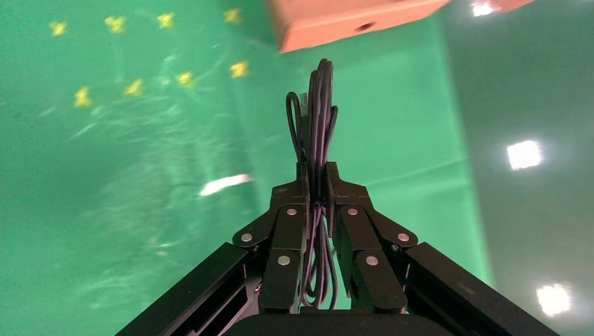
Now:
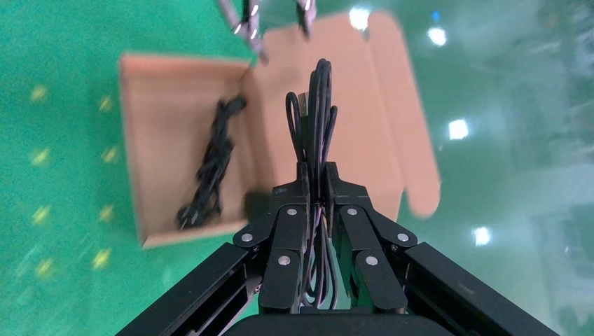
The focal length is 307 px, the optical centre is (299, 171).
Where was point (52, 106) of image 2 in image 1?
out of view
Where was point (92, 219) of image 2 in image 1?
[212, 21]
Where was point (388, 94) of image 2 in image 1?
out of view
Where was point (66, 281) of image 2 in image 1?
[202, 91]
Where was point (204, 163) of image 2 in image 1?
out of view
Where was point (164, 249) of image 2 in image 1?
[299, 58]
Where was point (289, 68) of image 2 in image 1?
out of view
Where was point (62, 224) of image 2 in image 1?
[183, 27]
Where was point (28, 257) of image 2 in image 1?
[159, 64]
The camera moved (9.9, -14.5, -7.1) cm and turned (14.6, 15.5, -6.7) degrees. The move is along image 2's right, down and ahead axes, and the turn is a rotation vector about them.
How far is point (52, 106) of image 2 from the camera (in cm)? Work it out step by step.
Same point in image 1: out of view, so can't triangulate
Depth ≈ 37.7 cm
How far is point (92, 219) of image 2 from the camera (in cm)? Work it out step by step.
Same point in image 1: (212, 21)
Lens distortion: small
With the camera's turn undone = (212, 21) rotated by (-14.6, -15.5, 6.7) degrees = (141, 85)
Shift in y = 85 - 219 = -134 px
Pixels from centre = 85 - 171 = -86 px
Depth = (focal length · move down - pixels from centre · move ahead) / shift = (307 · (-14.5) - (-86) · (-7.1)) / (-134) = (-4451.5 - 610.6) / (-134) = -5062.1 / (-134) = 37.8 cm
